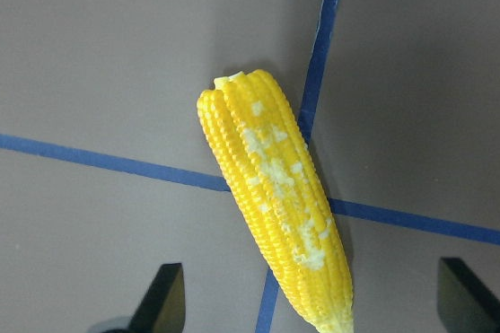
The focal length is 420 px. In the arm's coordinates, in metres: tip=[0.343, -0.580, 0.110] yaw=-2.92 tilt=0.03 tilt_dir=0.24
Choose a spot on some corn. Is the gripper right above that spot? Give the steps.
Corn: pixel (273, 209)
Where the gripper would land: (302, 211)
Offset right in the image ≈ -0.016 m
Offset up in the image ≈ 0.002 m
Image right, in the arm's axes = (cos(yaw), sin(yaw)) = (cos(-2.92), sin(-2.92)) = (-0.976, -0.220)
Image up, in the arm's axes = (-sin(yaw), cos(yaw)) = (0.220, -0.976)
Move = offset right × image right + offset up × image up = -0.016 × (-0.976, -0.220) + 0.002 × (0.220, -0.976) = (0.016, 0.002) m
Goal = tip + move = (0.343, -0.580) + (0.016, 0.002) = (0.359, -0.578) m
Distance to move = √(0.016² + 0.002²) = 0.016 m
Lined up (within 0.02 m)? 0.016 < 0.02, so yes
